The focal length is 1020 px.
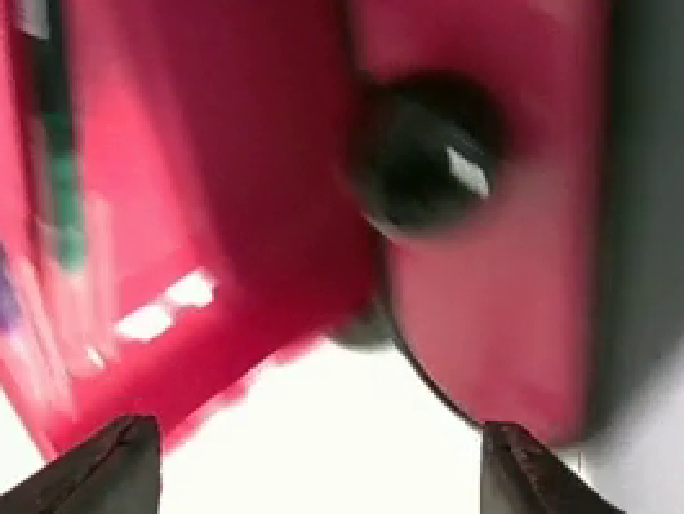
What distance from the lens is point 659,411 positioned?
2.427 feet

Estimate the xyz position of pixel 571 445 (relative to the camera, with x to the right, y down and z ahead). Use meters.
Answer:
(0.052, 0.043, 0.227)

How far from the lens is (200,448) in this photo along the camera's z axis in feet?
1.39

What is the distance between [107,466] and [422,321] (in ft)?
0.42

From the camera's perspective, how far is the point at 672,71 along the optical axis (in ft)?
0.56

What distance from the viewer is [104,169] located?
0.25m

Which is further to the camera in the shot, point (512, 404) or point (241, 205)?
point (241, 205)

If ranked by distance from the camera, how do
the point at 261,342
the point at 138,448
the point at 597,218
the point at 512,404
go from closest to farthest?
the point at 138,448 → the point at 597,218 → the point at 512,404 → the point at 261,342

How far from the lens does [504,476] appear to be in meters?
0.12

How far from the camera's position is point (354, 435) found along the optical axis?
20.23 inches

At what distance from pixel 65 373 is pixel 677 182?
155 millimetres

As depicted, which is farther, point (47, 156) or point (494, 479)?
point (47, 156)

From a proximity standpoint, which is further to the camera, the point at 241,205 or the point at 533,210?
the point at 241,205

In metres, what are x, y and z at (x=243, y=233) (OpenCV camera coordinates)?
(-0.026, -0.006, 0.274)

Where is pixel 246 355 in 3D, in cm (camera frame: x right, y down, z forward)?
(-2.5, 2.6, 26.4)

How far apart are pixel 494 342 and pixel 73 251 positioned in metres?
0.10

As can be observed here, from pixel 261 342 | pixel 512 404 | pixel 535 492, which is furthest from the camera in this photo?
pixel 261 342

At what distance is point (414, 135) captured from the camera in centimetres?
17.6

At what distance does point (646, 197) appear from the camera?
0.18 m

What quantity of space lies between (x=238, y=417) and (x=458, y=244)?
247 millimetres

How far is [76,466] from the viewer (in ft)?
0.39

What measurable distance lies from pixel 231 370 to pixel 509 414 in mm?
73

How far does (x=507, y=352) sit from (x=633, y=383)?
0.095 feet
